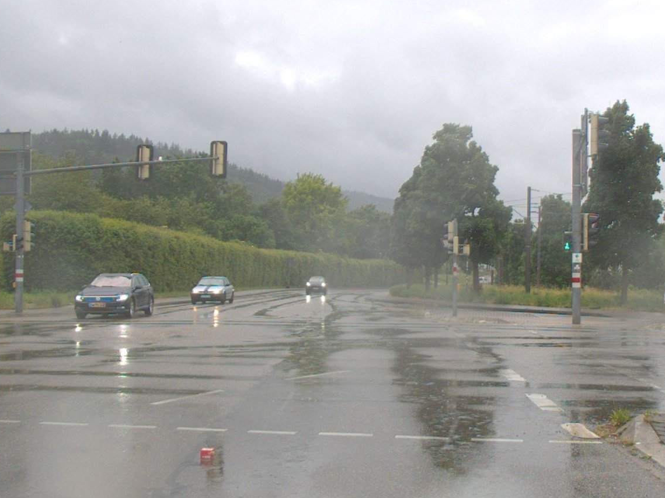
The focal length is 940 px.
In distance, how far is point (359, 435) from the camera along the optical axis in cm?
878

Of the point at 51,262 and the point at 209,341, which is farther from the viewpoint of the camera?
the point at 51,262

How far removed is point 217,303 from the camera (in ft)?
161

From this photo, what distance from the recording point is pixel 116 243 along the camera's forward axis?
51.1 metres

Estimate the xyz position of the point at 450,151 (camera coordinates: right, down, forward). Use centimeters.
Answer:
(651, -511, 5184)

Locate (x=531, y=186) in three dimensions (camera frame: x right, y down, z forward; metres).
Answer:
(13.30, -3.99, 62.54)

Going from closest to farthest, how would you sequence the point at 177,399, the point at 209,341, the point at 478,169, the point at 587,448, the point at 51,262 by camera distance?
1. the point at 587,448
2. the point at 177,399
3. the point at 209,341
4. the point at 51,262
5. the point at 478,169

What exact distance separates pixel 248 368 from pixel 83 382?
3008 millimetres

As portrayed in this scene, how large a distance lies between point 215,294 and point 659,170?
2268cm

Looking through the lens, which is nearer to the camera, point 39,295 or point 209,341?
point 209,341

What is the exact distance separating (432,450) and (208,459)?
1.90 metres

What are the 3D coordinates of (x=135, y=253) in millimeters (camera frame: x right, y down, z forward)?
(-10894, 233, 53240)

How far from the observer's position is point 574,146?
30.3m

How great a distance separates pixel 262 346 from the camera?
61.6 feet

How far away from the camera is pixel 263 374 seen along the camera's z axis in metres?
14.2

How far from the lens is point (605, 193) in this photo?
4376cm

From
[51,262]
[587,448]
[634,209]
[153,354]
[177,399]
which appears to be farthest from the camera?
[51,262]

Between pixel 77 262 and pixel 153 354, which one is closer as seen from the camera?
pixel 153 354

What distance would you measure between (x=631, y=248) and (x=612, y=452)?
39891 mm

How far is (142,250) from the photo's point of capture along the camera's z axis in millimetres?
53953

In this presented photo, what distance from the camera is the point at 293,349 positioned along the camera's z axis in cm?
1838

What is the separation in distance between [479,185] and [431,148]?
3.96m

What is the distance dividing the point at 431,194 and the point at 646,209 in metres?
12.7
